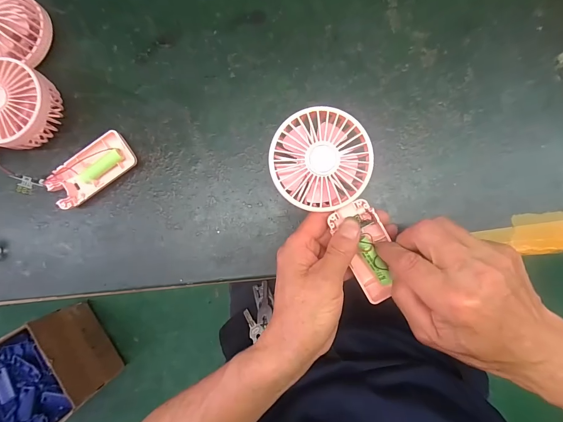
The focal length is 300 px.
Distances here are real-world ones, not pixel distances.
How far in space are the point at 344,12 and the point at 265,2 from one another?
8.6 centimetres

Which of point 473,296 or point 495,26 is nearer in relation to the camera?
point 473,296

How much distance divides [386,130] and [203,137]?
19.4 cm

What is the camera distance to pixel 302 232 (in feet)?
0.889

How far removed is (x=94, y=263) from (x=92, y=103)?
179mm

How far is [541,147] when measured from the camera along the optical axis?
303mm

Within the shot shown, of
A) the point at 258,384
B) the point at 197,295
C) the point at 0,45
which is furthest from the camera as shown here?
the point at 197,295

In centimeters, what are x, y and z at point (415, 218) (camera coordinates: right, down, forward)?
(13.5, 0.7, 30.9)

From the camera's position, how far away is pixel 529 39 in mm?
306

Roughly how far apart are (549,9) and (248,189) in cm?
35.7

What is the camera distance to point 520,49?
306 mm

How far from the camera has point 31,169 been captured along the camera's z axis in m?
0.324

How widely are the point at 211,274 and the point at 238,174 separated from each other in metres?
0.110

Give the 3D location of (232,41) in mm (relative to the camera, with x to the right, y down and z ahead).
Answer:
(-54, -186, 329)

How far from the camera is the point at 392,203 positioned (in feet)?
1.025

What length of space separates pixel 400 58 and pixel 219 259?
28.4 cm

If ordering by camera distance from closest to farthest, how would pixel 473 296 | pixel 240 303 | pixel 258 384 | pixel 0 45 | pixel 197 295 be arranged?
1. pixel 473 296
2. pixel 258 384
3. pixel 0 45
4. pixel 240 303
5. pixel 197 295

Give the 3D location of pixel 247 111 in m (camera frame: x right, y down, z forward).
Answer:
(-0.037, -0.108, 0.326)

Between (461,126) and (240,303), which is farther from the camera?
(240,303)

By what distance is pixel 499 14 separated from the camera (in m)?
0.310

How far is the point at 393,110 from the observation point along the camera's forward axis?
1.032 ft

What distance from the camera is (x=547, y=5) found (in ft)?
1.012

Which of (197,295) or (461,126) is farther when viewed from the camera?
(197,295)
